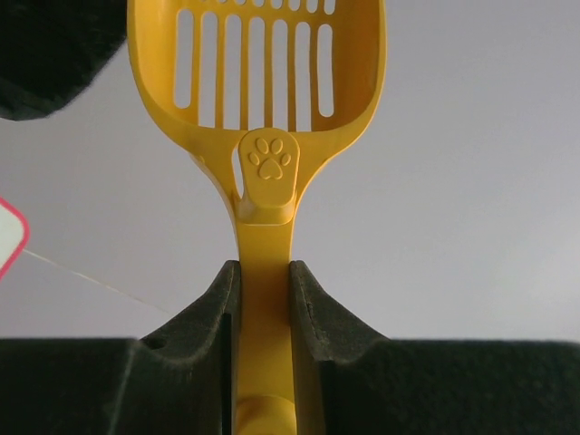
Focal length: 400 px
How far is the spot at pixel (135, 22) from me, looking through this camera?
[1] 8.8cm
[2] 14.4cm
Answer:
2
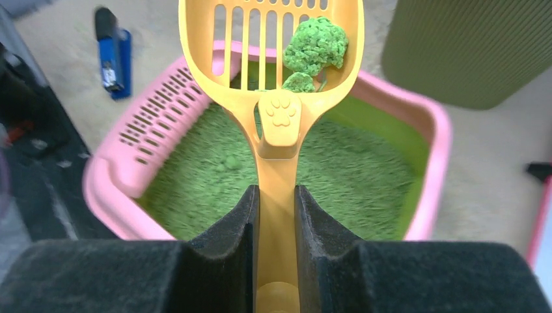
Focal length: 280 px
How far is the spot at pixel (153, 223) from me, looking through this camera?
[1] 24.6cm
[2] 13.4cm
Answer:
1
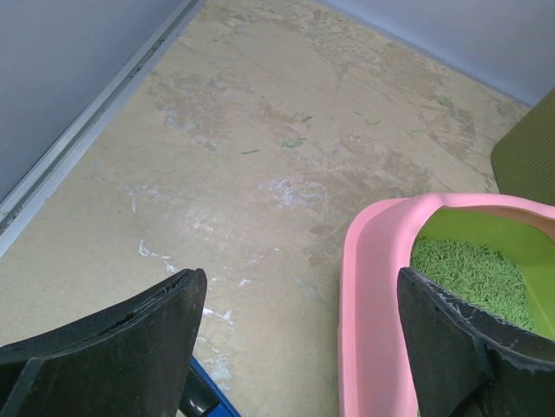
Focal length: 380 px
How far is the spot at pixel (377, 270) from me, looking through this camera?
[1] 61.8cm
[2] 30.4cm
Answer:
2
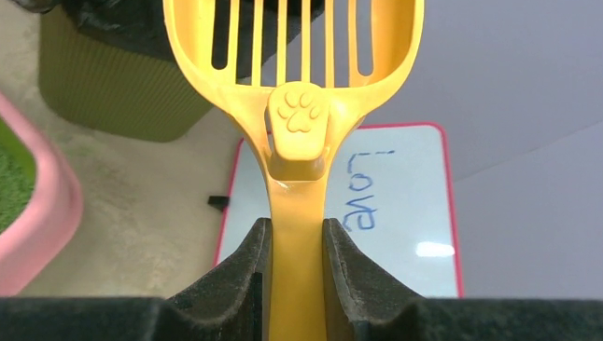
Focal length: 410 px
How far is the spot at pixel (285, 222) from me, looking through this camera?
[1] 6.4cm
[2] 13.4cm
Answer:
2
